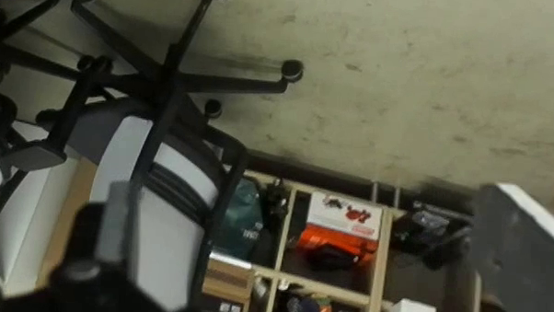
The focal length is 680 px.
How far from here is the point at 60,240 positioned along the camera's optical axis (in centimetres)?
294.9

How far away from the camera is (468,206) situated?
306.7 centimetres

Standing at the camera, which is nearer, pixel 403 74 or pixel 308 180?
pixel 403 74

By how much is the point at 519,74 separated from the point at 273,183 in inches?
45.12

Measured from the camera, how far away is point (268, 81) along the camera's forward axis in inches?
96.49

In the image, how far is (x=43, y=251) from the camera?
116.35 inches

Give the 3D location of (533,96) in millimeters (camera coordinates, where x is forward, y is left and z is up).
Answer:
(2286, -801, 193)

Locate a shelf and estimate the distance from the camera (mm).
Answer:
(289, 244), 2944 mm

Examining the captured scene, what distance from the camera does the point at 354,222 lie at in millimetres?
2962

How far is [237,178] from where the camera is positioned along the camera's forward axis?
213.8 cm

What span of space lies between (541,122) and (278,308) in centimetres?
125.3

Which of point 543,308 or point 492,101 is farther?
point 492,101

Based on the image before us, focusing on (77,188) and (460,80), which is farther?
(77,188)

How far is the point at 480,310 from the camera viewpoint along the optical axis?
294.4 centimetres

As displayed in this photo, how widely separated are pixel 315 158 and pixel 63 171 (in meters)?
1.184

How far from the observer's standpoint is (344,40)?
218.9 cm

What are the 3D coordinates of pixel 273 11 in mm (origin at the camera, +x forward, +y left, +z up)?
(2110, 13, 451)

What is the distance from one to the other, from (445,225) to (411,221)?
0.447 feet
